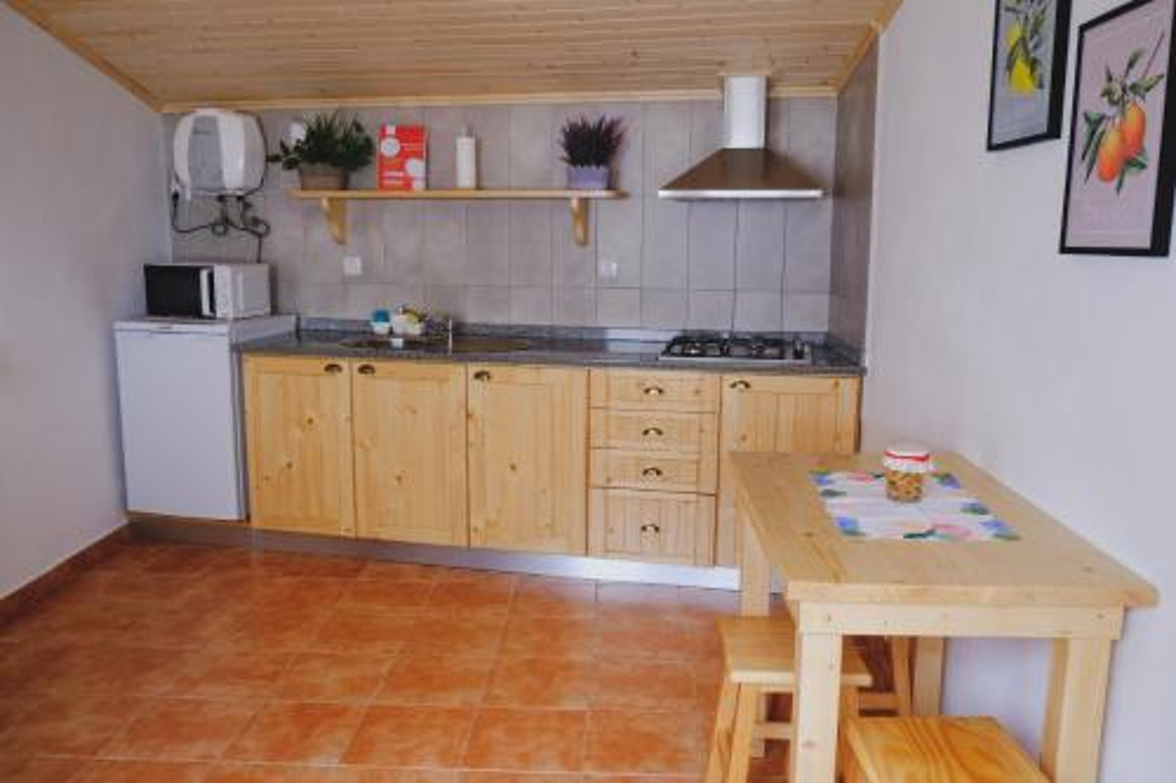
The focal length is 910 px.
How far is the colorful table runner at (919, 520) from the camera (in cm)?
167.5
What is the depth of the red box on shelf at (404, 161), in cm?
391.8
